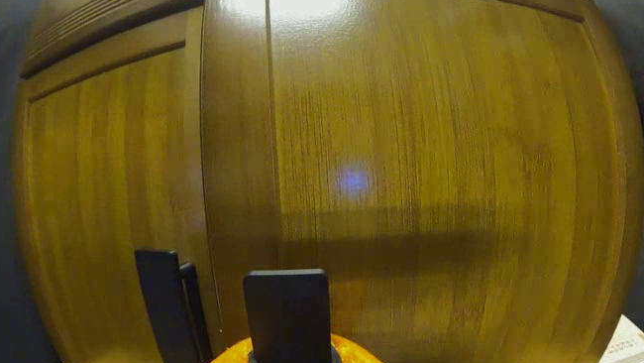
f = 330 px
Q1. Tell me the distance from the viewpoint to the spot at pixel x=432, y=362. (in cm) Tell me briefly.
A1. The spot at pixel x=432, y=362 sits about 18.1 cm away.

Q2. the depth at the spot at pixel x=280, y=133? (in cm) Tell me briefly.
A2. 18.4 cm from the camera.

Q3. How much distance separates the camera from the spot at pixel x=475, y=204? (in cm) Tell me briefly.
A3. Approximately 17.6 cm.

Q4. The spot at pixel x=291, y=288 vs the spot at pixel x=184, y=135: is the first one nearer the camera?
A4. yep

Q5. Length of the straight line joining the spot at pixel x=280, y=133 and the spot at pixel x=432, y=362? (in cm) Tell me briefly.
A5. My estimate is 20.3 cm.

